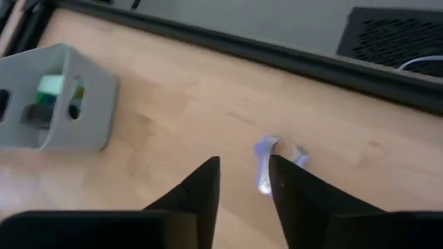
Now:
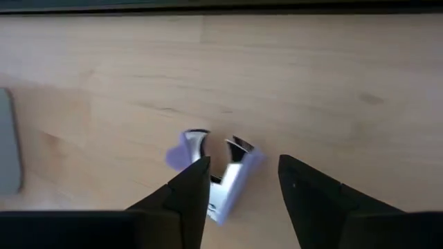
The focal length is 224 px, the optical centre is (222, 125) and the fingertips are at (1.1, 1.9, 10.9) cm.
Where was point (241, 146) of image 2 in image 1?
[299, 151]
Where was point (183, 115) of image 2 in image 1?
[258, 127]
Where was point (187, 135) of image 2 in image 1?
[267, 138]
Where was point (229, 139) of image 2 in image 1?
[293, 146]
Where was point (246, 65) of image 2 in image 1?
[306, 108]
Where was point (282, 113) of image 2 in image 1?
[323, 139]
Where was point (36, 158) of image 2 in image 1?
[125, 130]
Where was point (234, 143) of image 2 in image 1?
[296, 149]
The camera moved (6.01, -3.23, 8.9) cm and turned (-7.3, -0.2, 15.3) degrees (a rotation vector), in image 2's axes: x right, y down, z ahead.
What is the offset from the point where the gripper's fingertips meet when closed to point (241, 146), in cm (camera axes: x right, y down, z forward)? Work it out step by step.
In image 1: (299, 151)
Lens distortion: small
With the camera's turn undone = (299, 151) rotated by (7.3, 0.2, -15.3) degrees = (300, 101)
Parallax in x = 300 - 241 = 59 px
Pixels from centre = 300 - 222 = 78 px
Depth = (focal length × move right - pixels from centre × move ahead) / parallax = (224 × 6.01 - 78 × 8.9) / 59 = (1346.24 - 694.2) / 59 = 652.04 / 59 = 11.1 cm
Right of the camera = (x - centre x) × depth / focal length = (241 - 222) × 11.1 / 224 = 0.9 cm
Down from the camera = (y - centre y) × depth / focal length = (146 - 125) × 11.1 / 224 = 1.0 cm
From the fingertips = (right, down, depth) - fingertips = (0.9, 1.0, 11.1) - (1.1, 1.9, 10.9) = (-0.2, -0.9, 0.2) cm
Is that point where the fingertips would close? yes
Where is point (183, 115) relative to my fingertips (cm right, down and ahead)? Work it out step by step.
In image 1: (258, 127)
Lens distortion: small
With the camera's turn undone = (258, 127) rotated by (7.3, 0.2, -15.3) degrees = (255, 89)
Parallax in x = 255 - 183 = 72 px
Pixels from centre = 255 - 222 = 33 px
Depth = (focal length × move right - pixels from centre × move ahead) / parallax = (224 × 6.01 - 33 × 8.9) / 72 = (1346.24 - 293.7) / 72 = 1052.54 / 72 = 14.6 cm
Right of the camera = (x - centre x) × depth / focal length = (183 - 222) × 14.6 / 224 = -2.5 cm
Down from the camera = (y - centre y) × depth / focal length = (115 - 125) × 14.6 / 224 = -0.7 cm
From the fingertips = (right, down, depth) - fingertips = (-2.5, -0.7, 14.6) - (1.1, 1.9, 10.9) = (-3.6, -2.6, 3.7) cm
Is that point where the fingertips would close? no
